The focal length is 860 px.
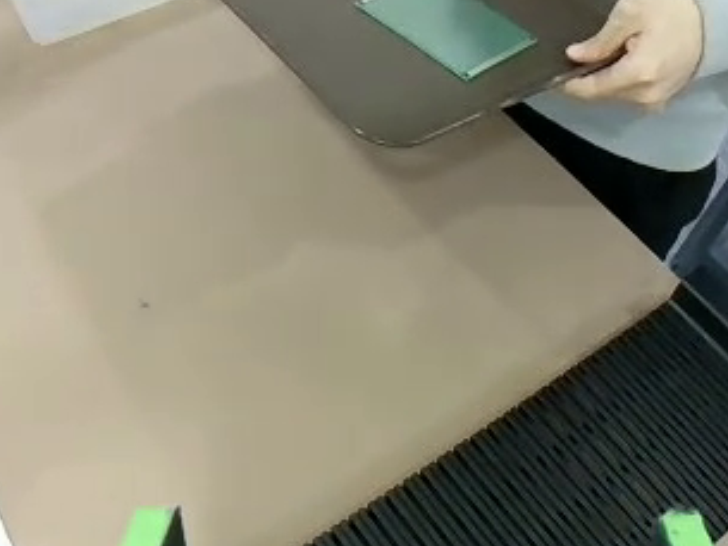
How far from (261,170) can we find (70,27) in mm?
321

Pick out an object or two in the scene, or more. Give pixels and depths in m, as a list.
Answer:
- black rack (574,499): 0.600 m

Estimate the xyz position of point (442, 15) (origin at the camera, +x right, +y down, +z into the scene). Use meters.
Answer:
(0.059, -0.197, 0.634)

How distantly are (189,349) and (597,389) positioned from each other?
0.334 m

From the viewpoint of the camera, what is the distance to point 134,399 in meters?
0.674

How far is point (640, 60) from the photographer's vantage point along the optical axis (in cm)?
54.2

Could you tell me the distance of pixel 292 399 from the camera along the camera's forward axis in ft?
2.212

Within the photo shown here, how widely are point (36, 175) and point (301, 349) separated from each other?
0.344 meters

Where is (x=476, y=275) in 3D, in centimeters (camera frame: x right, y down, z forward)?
(9.8, 0.2, 74.3)

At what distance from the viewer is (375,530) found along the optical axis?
58.9 cm

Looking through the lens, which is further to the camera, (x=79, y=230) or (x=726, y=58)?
(x=79, y=230)

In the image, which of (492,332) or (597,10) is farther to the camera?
(492,332)

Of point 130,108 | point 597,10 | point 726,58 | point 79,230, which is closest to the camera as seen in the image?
point 726,58

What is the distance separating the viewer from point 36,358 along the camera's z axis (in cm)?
69.7

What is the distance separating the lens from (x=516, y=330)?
27.92 inches

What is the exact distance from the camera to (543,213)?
0.787 meters

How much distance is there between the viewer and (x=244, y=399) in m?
0.675

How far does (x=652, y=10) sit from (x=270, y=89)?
453 millimetres
